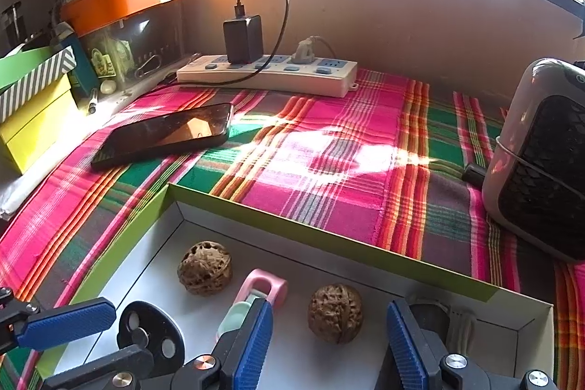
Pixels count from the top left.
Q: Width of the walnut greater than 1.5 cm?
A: yes
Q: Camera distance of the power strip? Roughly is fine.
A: 31 cm
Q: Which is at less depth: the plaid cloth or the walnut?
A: the walnut
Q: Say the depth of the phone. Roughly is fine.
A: 25 cm
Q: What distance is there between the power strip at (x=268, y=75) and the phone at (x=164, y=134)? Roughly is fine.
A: 15 cm
